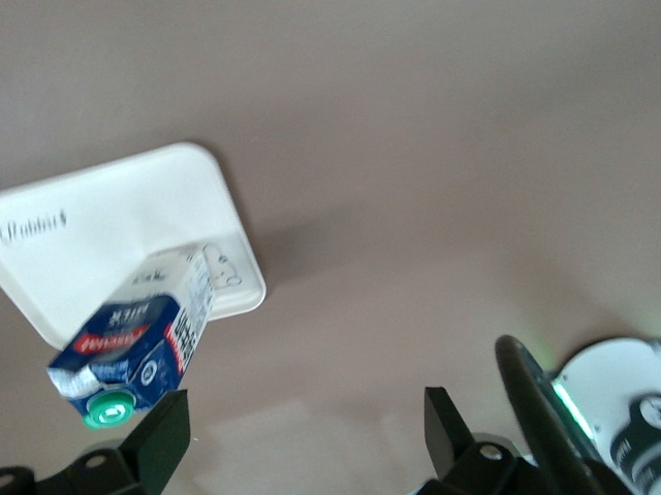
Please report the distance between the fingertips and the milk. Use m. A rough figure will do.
about 0.20 m
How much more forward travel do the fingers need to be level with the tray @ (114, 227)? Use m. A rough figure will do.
about 0.30 m
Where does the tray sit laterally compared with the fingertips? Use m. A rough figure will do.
left 0.23 m
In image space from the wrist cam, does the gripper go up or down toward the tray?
up
